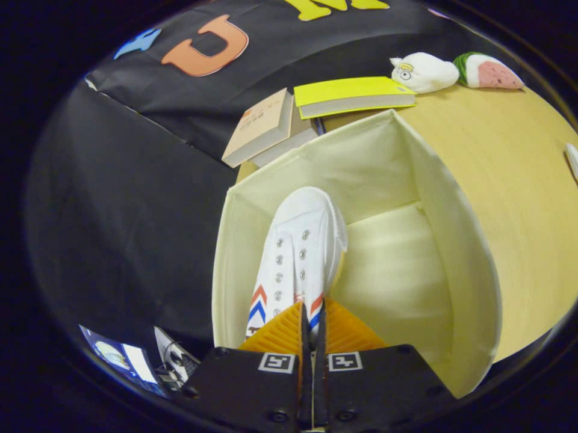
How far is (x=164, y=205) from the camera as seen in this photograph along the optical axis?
2.133 feet

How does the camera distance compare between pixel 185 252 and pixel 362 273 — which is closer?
pixel 362 273

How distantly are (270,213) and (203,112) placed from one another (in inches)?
27.48

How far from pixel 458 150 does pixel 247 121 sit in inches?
19.31

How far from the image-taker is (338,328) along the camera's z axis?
9.2cm

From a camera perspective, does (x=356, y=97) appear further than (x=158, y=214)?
No

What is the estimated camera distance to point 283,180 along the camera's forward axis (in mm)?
218

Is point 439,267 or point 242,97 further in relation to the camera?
point 242,97

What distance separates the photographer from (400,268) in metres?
0.217

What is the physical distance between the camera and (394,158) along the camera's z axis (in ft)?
0.585

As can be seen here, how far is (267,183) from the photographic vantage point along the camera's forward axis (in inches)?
8.75

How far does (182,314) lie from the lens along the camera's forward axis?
60.7 cm

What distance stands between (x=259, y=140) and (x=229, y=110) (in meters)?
0.453

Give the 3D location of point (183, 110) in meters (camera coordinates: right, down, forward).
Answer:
(-0.469, -0.508, 0.604)

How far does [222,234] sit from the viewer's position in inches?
8.30

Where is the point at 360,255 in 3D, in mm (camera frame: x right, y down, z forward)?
(104, 65, 265)

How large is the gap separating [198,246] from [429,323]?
2.595 ft

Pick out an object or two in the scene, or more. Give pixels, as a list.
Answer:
- white shoe (299, 252)
- cream box (465, 252)
- wooden bench (525, 198)
